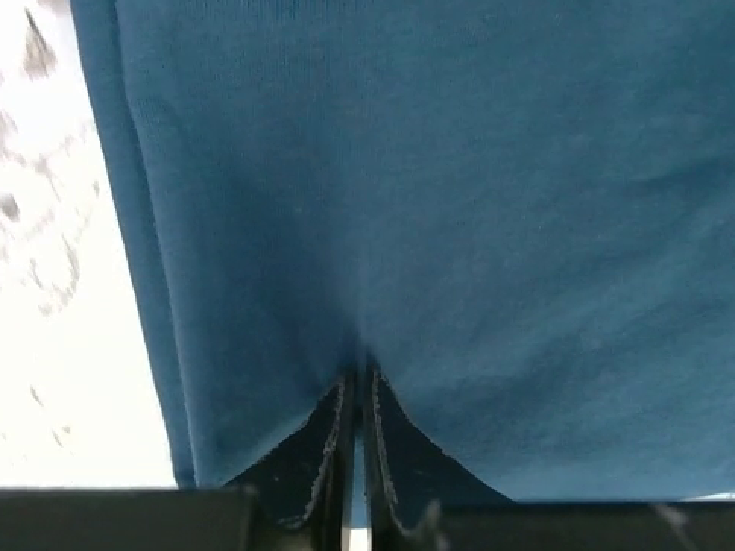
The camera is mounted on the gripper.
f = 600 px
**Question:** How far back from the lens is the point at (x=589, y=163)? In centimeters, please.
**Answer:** The depth is 13.3 centimeters.

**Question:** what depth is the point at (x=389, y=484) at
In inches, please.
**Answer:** Its depth is about 3.2 inches.

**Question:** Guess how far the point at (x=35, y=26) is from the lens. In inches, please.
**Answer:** The depth is 4.4 inches.

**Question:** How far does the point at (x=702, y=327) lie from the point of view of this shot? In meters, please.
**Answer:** Close to 0.151 meters.

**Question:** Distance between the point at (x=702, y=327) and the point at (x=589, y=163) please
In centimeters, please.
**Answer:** Straight line: 5.6 centimeters.

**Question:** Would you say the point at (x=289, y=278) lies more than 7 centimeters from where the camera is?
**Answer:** Yep.

